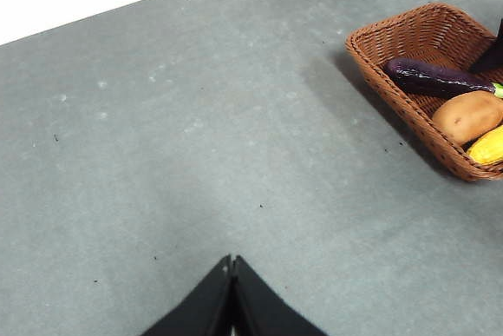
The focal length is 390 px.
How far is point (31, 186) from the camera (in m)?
0.541
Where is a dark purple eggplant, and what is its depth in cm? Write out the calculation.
Pixel: (419, 77)
Opposite edges: (440, 97), (446, 67)
Size in the image = √((446 - 440)² + (97 - 67)²) = 31 px
Real size ≈ 4.0 cm
Distance from the camera = focal length × real size / size in the image = 390 × 4.0 / 31 = 50.3 cm
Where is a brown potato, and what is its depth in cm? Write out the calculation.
Pixel: (471, 114)
Opposite edges: (459, 96), (481, 135)
Size in the image = √((481 - 459)² + (135 - 96)²) = 45 px
Real size ≈ 5.7 cm
Distance from the camera = focal length × real size / size in the image = 390 × 5.7 / 45 = 49.4 cm
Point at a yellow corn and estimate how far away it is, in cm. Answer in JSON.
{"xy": [486, 151], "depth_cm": 44.5}
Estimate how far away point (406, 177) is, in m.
0.506
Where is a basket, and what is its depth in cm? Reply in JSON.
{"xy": [438, 34], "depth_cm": 61.5}
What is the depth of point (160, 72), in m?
0.650
